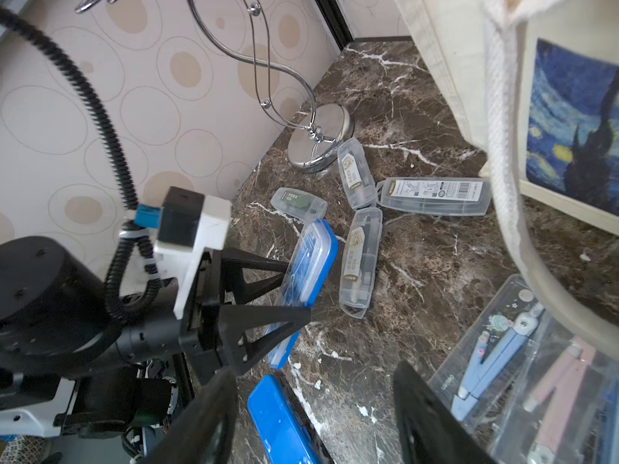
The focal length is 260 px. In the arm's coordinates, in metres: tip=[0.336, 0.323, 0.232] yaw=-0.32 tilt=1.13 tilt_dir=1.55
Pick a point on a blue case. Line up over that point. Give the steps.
Blue case: pixel (285, 437)
Going straight down, the gripper lands at: (436, 401)
Gap right in the image ≈ -0.169 m
Gap up in the image ≈ -0.032 m
Image right, in the arm's axes = (cos(yaw), sin(yaw)) = (cos(-0.32), sin(-0.32)) = (0.949, -0.315)
Image up, in the arm's axes = (-sin(yaw), cos(yaw)) = (0.315, 0.949)
Move = gap right × image right + gap up × image up = -0.169 × (0.949, -0.315) + (-0.032) × (0.315, 0.949) = (-0.170, 0.023) m
Target = tip + move = (0.336, 0.323) + (-0.170, 0.023) = (0.166, 0.346) m
Length of the move = √((-0.170)² + 0.023²) = 0.172 m
Lined up to begin with (within 0.02 m)? 0.172 ≥ 0.02, so no
